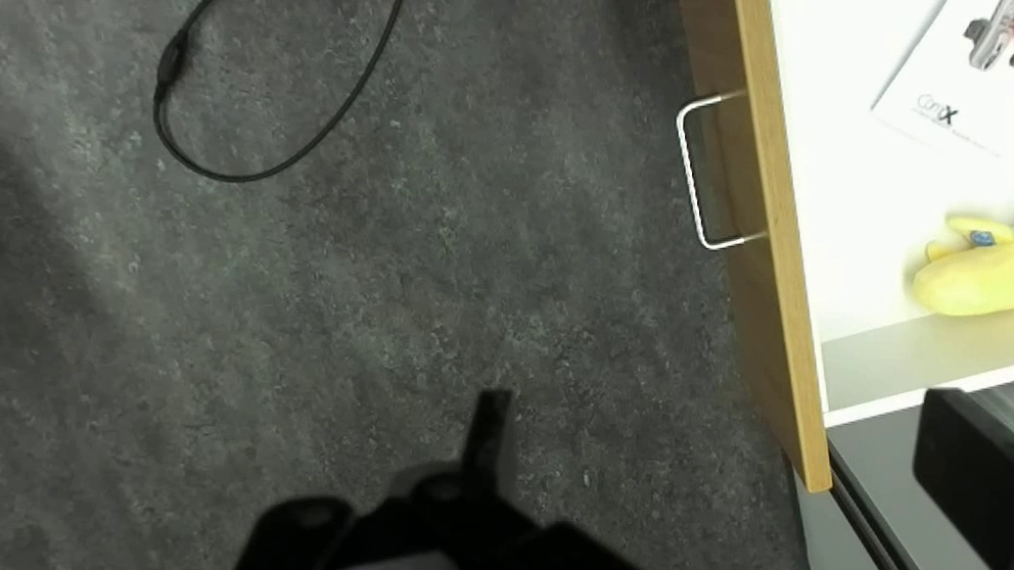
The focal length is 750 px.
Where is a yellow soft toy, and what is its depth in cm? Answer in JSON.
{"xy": [998, 270], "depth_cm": 56.0}
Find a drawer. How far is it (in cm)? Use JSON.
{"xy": [780, 225], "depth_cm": 44.6}
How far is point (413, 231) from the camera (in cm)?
137.8
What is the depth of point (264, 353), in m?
1.47
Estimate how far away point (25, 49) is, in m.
1.20
